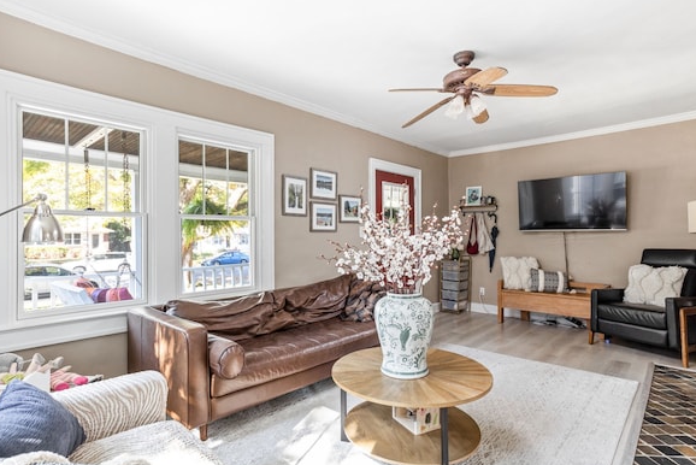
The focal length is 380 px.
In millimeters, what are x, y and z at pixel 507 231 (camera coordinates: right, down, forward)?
(2455, -10, 5769)

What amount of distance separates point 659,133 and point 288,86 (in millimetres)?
4442

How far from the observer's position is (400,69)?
3188mm

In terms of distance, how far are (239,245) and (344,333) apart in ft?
4.32

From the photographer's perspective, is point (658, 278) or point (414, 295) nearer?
point (414, 295)

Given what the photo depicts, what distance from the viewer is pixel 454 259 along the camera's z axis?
5.83 meters

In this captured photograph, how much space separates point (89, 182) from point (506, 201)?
5.27m

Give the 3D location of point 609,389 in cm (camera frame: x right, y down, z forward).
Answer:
(209, 125, 297)

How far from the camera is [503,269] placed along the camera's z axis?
546 centimetres

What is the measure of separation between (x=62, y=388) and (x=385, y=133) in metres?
4.32

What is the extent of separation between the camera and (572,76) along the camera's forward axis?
130 inches

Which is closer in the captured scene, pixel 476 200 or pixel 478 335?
pixel 478 335

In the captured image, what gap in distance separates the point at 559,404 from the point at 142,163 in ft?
11.9

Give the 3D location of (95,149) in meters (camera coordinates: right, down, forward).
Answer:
(-1.83, -0.60, 2.77)

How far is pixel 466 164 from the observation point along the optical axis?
245 inches

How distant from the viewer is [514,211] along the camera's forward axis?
5.70 meters

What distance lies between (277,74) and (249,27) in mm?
763

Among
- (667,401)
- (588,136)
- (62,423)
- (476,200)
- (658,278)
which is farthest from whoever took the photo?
(476,200)

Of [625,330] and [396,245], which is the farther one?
[625,330]

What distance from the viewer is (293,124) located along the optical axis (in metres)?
3.99

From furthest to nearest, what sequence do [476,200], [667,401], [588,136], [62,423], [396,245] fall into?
[476,200] → [588,136] → [667,401] → [396,245] → [62,423]

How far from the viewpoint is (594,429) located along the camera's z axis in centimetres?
238

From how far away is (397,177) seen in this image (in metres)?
5.44
